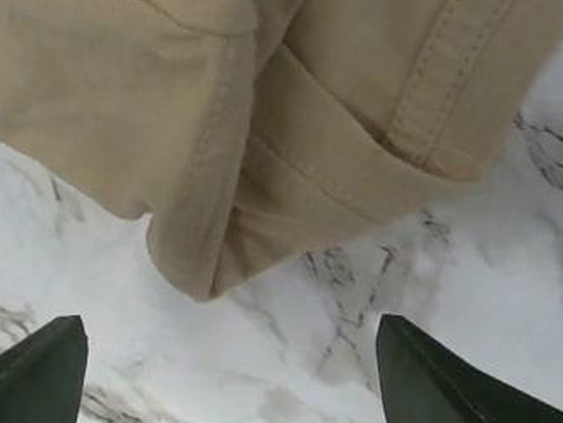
Has pixel 12,209 got more than 0.084 m of space between it and the camera? Yes or no?

yes

is pixel 178,321 nearer to camera compared to pixel 476,16
Yes or no?

no

From this vantage point, how far off is pixel 425,208?

~0.163 m

Which one is more distant from the lens: pixel 226,71 or pixel 79,137?

pixel 79,137

i need the depth for pixel 298,237

~0.164 m

how far pixel 425,208 from pixel 12,209

~0.109 m

What's the spatial distance between pixel 79,137 and pixel 476,16?

~0.088 m

